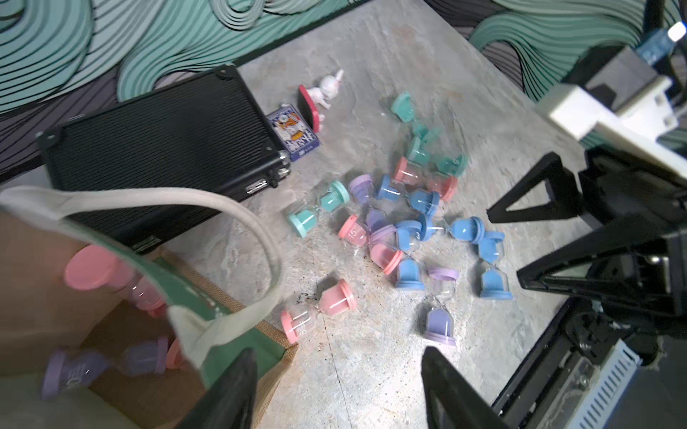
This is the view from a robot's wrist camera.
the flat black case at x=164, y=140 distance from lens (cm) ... 36
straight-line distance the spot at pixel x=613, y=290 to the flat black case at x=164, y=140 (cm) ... 51
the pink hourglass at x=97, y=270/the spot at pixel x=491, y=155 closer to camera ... pink hourglass at x=97, y=270
